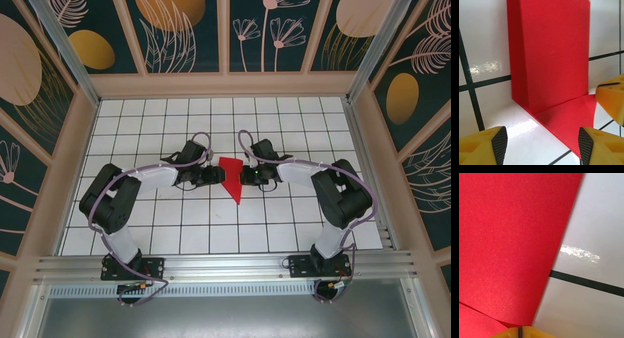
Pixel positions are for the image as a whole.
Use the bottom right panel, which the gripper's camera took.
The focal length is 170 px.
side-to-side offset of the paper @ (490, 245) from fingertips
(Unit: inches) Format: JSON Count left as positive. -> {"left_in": 0.7}
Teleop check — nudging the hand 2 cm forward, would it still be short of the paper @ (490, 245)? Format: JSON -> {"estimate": true}
